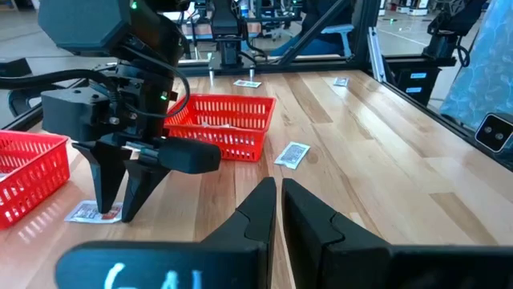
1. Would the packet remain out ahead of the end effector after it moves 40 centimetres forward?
nope
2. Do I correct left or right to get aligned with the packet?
left
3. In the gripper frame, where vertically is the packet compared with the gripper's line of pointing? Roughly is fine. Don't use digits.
down: eleven centimetres
